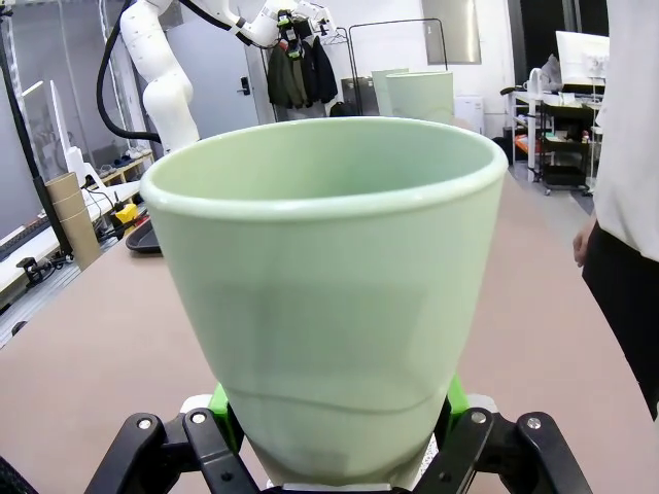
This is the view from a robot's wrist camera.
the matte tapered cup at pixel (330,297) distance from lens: 5.8 cm
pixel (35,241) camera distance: 93.8 cm
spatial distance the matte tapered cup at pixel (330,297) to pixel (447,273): 2.1 cm
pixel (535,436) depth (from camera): 8.2 cm
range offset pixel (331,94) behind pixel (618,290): 341.6 cm
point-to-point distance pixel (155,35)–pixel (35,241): 74.3 cm
